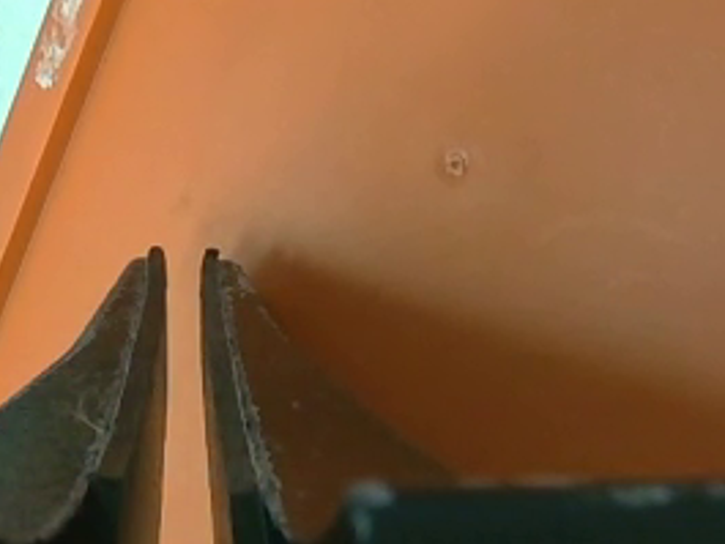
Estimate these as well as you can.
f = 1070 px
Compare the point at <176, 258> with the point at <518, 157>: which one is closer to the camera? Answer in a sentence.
The point at <518, 157> is closer.
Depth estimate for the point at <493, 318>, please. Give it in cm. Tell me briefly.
Around 12.6 centimeters.
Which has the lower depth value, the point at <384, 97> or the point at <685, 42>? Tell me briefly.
Going with the point at <685, 42>.
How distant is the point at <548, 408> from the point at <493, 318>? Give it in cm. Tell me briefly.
Somewhere around 1.1 centimeters.
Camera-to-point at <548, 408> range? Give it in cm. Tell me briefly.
About 12.3 centimeters.
